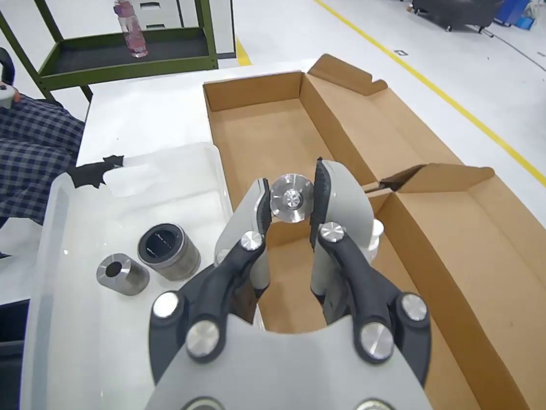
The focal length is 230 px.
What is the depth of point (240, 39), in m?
2.119
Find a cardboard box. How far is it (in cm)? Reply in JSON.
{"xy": [531, 339], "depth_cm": 24.9}
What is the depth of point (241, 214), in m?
0.104
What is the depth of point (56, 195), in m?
0.252
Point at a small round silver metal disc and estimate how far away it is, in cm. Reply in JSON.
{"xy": [291, 191], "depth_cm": 13.1}
